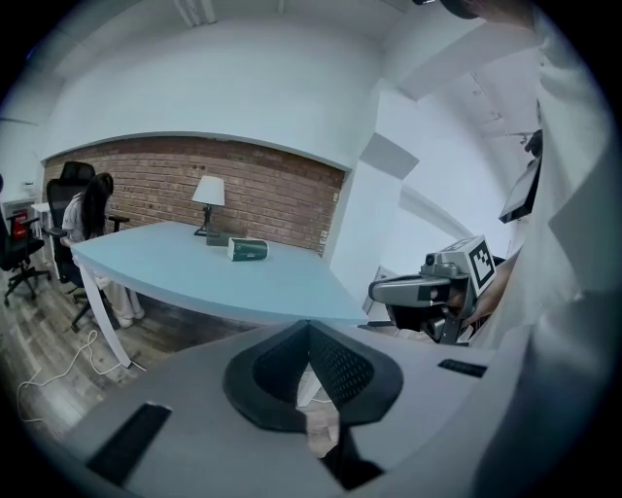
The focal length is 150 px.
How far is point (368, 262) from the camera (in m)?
1.077
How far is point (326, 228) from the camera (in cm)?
117.3
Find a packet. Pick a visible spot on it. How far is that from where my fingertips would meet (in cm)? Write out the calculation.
Where the fingertips would meet: at (320, 316), depth ≈ 11.0 cm
Packet: at (248, 249), depth ≈ 59.9 cm
Ahead = object depth − fingertip depth = 59.9 − 11.0 = 48.9 cm
Right of the fingertips ≈ -27.3 cm
Down from the fingertips ≈ -5.4 cm
Straight-line distance = √(ahead² + right² + down²) = √(48.9² + (-27.3)² + (-5.4)²) = 56.3 cm
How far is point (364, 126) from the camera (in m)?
0.825
